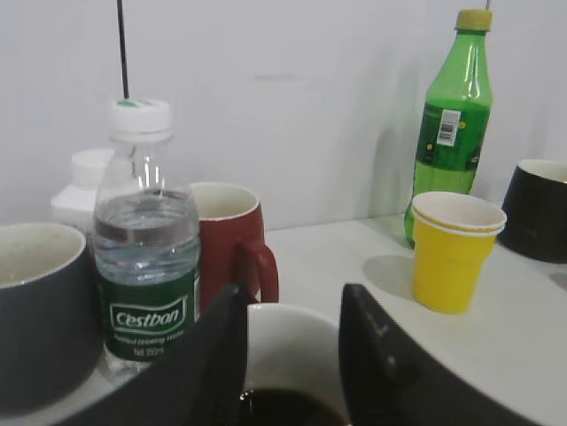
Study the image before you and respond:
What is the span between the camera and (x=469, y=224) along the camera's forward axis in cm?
37.7

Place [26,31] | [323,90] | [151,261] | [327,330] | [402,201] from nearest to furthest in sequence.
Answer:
[327,330], [151,261], [26,31], [323,90], [402,201]

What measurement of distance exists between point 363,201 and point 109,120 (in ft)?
1.160

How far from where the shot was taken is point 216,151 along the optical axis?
0.435 metres

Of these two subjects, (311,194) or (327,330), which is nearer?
(327,330)

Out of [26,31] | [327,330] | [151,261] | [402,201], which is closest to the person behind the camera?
[327,330]

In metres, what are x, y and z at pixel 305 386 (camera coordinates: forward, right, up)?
(0.220, 0.011, -0.095)

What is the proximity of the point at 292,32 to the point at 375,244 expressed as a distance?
0.232 m

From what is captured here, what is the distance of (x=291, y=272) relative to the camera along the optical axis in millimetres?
406

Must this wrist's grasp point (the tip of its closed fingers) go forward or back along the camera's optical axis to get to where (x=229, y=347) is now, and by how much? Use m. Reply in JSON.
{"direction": "back", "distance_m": 0.029}

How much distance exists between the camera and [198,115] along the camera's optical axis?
1.366 ft

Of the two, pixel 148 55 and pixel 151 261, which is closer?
pixel 151 261

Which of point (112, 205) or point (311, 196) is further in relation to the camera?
point (311, 196)

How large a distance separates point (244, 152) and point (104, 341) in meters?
0.233

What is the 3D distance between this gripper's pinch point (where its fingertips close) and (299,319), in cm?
9.7

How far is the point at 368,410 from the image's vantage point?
0.283 feet

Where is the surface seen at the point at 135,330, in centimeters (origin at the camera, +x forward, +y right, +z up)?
(24.9, -8.4, -7.5)

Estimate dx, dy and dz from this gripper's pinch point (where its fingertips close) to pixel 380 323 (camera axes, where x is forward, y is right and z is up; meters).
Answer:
(-0.026, 0.018, 0.008)

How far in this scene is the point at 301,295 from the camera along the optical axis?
0.371 m

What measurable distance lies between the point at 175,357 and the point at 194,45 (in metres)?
0.358

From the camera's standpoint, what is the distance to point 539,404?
0.899 ft

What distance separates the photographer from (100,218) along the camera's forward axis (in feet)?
0.778

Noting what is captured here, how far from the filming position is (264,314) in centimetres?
21.3

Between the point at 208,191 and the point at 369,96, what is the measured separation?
8.29 inches

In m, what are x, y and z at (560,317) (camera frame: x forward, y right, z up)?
(0.364, 0.229, -0.099)

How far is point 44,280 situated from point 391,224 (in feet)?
1.261

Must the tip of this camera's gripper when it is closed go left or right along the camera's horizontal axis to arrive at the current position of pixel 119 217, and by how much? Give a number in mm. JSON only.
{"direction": "left", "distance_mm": 91}
